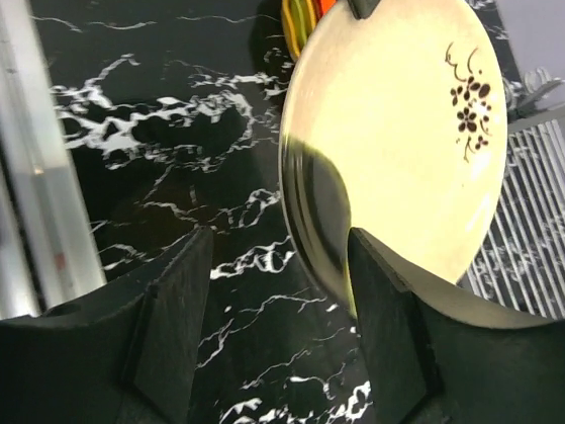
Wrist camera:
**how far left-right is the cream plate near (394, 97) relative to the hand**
About 5.5 cm right.

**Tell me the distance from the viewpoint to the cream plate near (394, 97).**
About 18.6 cm from the camera.

